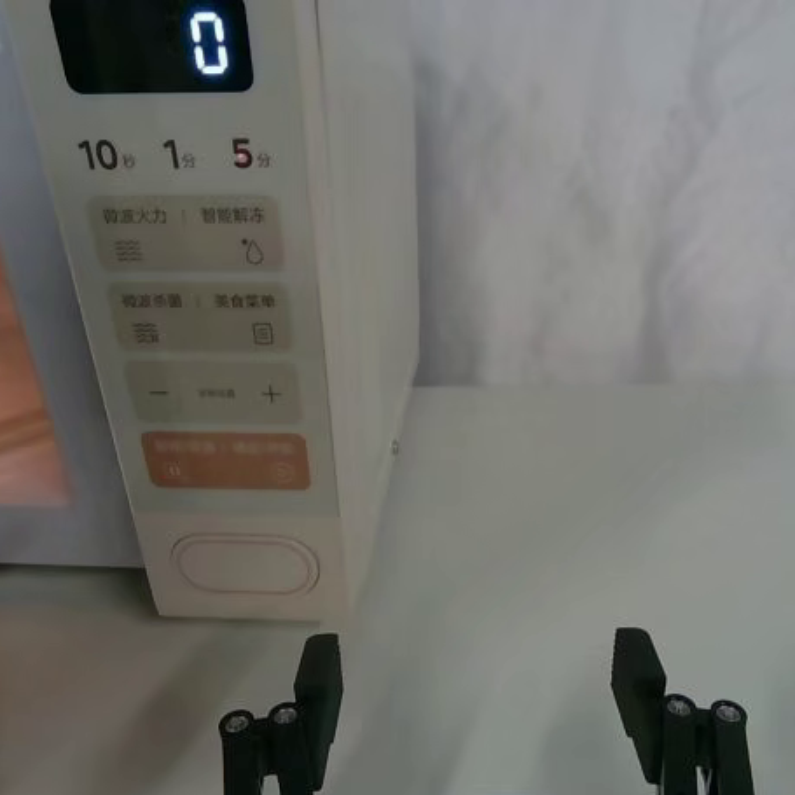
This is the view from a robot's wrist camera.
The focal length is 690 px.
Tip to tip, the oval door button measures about 0.056 m.
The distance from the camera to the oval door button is 0.264 m.
